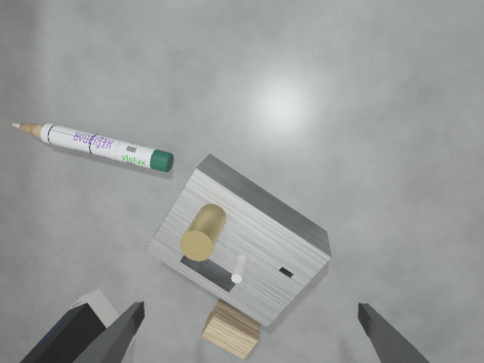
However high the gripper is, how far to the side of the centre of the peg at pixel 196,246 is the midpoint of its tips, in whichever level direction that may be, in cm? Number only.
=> 4
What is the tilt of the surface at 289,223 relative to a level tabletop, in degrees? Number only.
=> 89
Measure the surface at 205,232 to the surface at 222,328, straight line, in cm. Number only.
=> 14
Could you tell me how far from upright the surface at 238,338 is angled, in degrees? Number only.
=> 90
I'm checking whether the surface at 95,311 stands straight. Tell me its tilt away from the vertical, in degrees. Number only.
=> 0
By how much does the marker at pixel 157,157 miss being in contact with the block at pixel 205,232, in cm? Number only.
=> 2
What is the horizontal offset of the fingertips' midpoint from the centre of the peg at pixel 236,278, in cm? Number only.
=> 3
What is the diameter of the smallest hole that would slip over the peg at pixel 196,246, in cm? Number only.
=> 2
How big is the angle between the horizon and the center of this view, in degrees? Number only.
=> 69
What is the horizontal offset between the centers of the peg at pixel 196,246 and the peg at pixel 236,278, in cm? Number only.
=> 4
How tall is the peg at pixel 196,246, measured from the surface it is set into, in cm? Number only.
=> 4
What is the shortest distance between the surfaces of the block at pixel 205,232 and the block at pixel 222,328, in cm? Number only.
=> 3
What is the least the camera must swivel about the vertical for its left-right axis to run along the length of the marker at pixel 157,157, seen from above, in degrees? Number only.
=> 12
